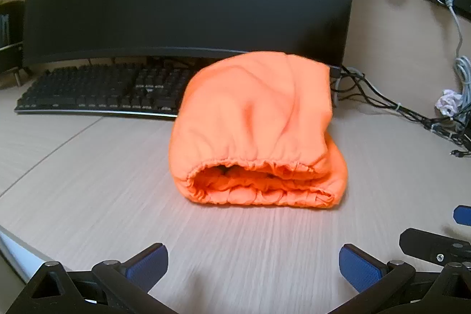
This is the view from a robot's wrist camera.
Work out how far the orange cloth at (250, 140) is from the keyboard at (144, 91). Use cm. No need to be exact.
Just about 24 cm.

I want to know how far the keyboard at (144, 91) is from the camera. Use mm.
Estimated at 374 mm.

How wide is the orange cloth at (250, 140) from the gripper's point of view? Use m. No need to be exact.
I'd put it at 0.14 m.

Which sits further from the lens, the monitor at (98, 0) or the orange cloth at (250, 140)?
The monitor, by depth.

